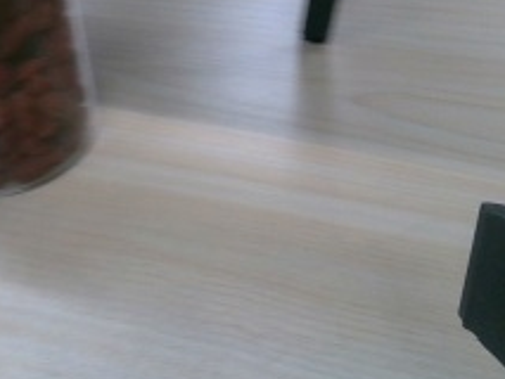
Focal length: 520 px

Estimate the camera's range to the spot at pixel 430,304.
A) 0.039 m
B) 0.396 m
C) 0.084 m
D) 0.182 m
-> D) 0.182 m
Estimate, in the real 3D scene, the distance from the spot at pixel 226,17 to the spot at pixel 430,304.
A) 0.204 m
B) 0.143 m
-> A) 0.204 m
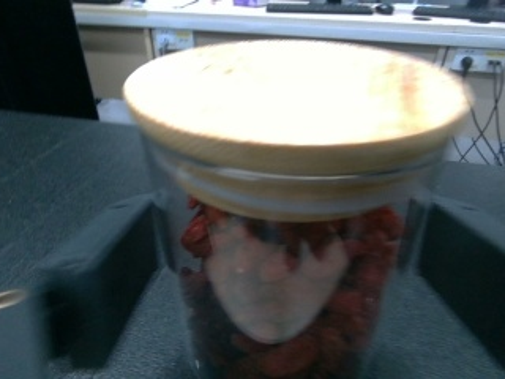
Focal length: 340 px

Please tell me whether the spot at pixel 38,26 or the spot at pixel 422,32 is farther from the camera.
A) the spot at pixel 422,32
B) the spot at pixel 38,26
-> A) the spot at pixel 422,32
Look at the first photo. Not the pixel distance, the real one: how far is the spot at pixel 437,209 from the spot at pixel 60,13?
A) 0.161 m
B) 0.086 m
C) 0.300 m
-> A) 0.161 m
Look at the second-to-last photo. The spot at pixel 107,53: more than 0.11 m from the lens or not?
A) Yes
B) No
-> A) Yes
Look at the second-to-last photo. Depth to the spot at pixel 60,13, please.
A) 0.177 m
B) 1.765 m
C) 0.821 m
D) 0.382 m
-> A) 0.177 m
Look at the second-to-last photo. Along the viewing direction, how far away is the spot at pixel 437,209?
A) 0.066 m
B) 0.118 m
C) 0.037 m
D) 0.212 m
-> D) 0.212 m
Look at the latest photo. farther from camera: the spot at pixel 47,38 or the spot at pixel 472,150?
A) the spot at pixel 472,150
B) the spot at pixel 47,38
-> A) the spot at pixel 472,150
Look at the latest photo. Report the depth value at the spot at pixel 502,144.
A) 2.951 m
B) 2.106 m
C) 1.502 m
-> C) 1.502 m
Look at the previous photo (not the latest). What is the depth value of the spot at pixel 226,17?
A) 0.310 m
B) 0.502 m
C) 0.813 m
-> A) 0.310 m
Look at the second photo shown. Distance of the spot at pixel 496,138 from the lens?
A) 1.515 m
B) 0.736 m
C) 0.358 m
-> A) 1.515 m
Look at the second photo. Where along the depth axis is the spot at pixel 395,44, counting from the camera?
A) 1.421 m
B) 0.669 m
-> A) 1.421 m
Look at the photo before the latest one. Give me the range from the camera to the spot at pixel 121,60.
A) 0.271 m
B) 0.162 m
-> A) 0.271 m
